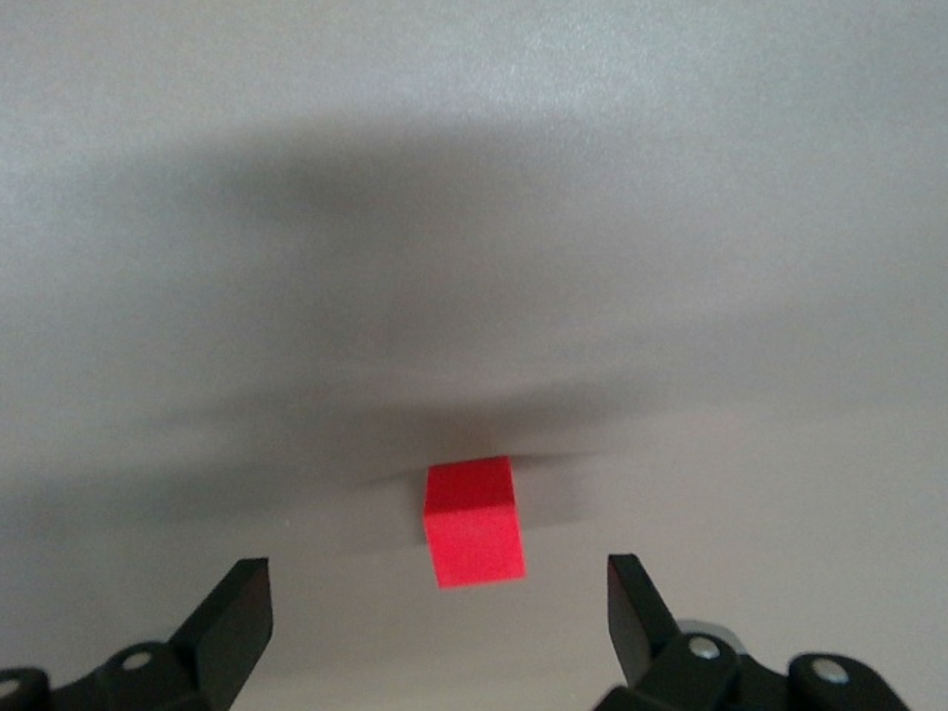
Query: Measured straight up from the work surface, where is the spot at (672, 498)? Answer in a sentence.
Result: Relative to the work surface, the height of the spot at (672, 498) is 0.0 cm.
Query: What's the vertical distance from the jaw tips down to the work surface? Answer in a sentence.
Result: The tool tip's height over the work surface is 7.8 cm.
